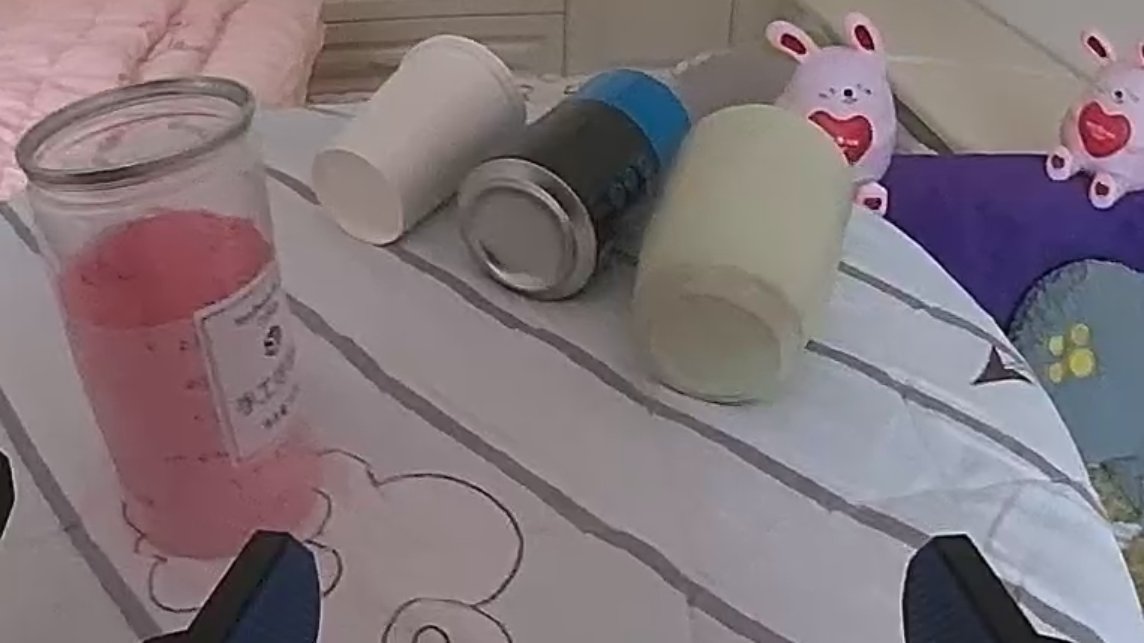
(1) If the white paper cup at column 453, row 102 were knocked directly away from the pale green tumbler, would it slide toward the left or right edge of the picture?
Solution: Left.
(2) To list the white paper cup ahead of the pale green tumbler when naming things across the image from one edge to the other, which edge, right or left, do you begin at?
Solution: Left.
(3) Zoomed in at the top of this image and scrolling down, which of the pale green tumbler or the white paper cup comes into view first?
Solution: The white paper cup.
(4) Treating the image as a 2D array with row 0 at the bottom, is the white paper cup in a higher-numbered row than the pale green tumbler?
Solution: Yes.
